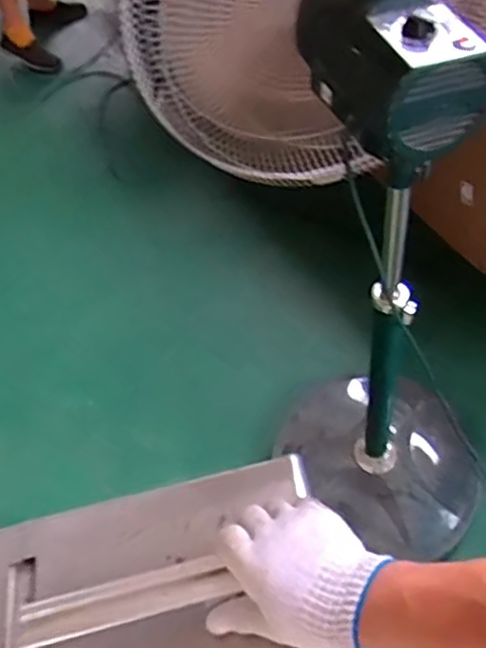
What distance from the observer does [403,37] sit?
56.6cm

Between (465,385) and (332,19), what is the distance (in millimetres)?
1095

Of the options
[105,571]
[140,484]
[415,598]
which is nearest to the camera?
[415,598]

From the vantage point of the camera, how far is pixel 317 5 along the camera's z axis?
0.64 meters

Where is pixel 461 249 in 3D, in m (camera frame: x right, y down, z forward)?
(0.792, -0.268, 2.336)

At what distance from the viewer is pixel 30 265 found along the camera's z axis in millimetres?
2204

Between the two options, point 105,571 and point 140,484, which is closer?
point 105,571

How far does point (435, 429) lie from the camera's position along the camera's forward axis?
5.261 feet

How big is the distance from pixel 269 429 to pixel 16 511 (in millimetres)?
584

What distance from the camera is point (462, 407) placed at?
5.123 ft

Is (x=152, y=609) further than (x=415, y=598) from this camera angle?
Yes

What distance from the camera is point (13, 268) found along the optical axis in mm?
2182

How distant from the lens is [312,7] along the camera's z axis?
2.136 ft

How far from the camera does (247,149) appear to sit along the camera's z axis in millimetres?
896

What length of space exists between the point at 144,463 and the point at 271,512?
41.52 inches

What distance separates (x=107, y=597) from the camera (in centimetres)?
61.1

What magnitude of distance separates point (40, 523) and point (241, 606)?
228mm

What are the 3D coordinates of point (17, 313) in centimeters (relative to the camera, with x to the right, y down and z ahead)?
(-70.2, -4.4, 218.5)

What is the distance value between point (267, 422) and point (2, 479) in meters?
0.61

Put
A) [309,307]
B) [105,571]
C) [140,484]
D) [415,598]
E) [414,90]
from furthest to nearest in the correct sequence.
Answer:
[309,307] > [140,484] > [105,571] > [414,90] > [415,598]

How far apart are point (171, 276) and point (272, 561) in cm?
179.5

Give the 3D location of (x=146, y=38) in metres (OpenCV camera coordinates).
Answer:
(-0.103, -0.303, 0.683)

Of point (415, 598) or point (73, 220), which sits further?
point (73, 220)
